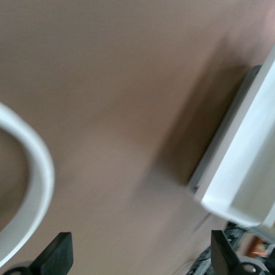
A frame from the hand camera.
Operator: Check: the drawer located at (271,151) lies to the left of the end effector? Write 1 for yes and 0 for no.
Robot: 0
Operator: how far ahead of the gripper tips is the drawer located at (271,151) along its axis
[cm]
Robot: 26.1 centimeters.
